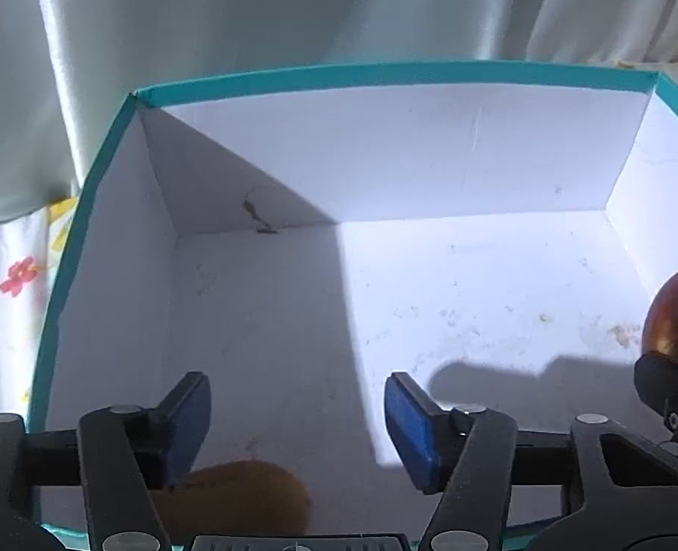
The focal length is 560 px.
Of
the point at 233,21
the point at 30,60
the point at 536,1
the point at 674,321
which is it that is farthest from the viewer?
the point at 536,1

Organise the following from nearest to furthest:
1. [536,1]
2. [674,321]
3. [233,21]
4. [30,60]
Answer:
1. [674,321]
2. [30,60]
3. [233,21]
4. [536,1]

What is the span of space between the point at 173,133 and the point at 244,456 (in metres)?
0.16

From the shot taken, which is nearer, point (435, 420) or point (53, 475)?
point (53, 475)

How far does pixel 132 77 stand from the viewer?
296mm

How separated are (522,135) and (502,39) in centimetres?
14.2

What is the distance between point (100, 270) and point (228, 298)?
0.327 ft

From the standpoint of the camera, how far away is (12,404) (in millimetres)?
255

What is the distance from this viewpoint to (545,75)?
25.7 centimetres

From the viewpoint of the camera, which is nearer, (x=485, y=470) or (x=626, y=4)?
(x=485, y=470)

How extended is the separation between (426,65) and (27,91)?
0.747 feet

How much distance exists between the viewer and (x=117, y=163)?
228mm

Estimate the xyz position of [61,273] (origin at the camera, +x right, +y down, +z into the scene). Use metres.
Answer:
(-0.095, 0.000, 0.175)

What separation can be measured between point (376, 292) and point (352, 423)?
7.7 centimetres

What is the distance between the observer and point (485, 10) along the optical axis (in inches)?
14.13

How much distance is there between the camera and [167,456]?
0.10 meters

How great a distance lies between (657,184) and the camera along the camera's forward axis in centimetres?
28.0

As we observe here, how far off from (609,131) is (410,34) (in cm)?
15.7

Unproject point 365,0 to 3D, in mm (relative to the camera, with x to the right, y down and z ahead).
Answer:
(20, -179, 332)

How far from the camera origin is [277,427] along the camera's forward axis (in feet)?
0.83

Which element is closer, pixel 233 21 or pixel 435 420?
pixel 435 420

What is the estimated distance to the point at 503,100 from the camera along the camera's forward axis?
0.27m

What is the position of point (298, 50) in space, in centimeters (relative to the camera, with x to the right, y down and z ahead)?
(-2.5, -14.8, 34.5)
